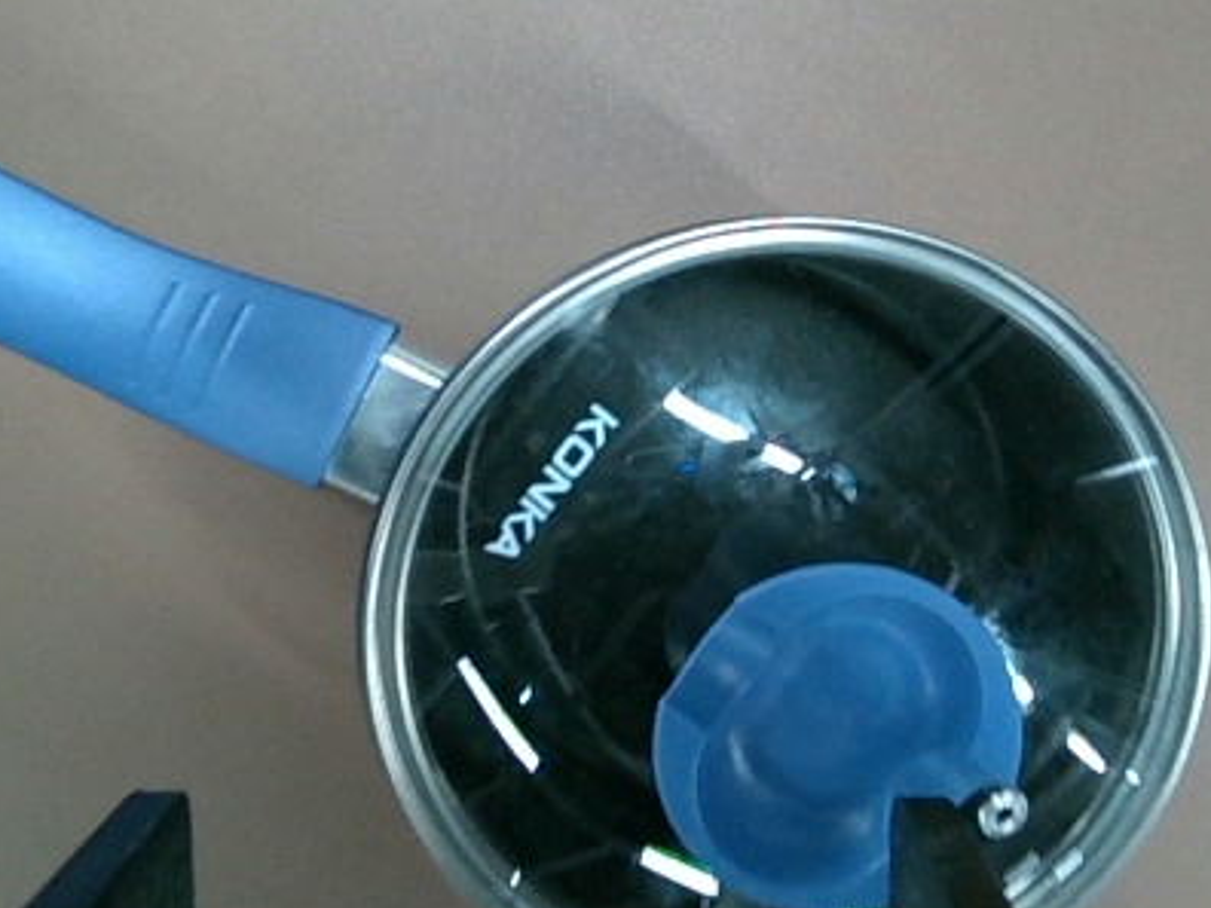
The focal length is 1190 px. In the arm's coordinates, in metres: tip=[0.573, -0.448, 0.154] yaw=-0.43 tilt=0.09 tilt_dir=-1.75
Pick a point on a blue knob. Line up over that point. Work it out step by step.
Blue knob: at (839, 732)
Going straight down, the gripper lands at: (562, 603)
Offset right in the image ≈ 0.049 m
Offset up in the image ≈ -0.007 m
Image right, in the arm's axes = (cos(yaw), sin(yaw)) = (cos(-0.43), sin(-0.43)) = (0.909, -0.417)
Image up, in the arm's axes = (-sin(yaw), cos(yaw)) = (0.417, 0.909)
Move = offset right * image right + offset up * image up = 0.049 * (0.909, -0.417) + (-0.007) * (0.417, 0.909) = (0.042, -0.027) m
Goal = tip + move = (0.573, -0.448) + (0.042, -0.027) = (0.615, -0.475) m
Length of the move = sqrt(0.042^2 + (-0.027)^2) = 0.050 m
Already lined up (within 0.02 m)? 0.050 >= 0.02, so no
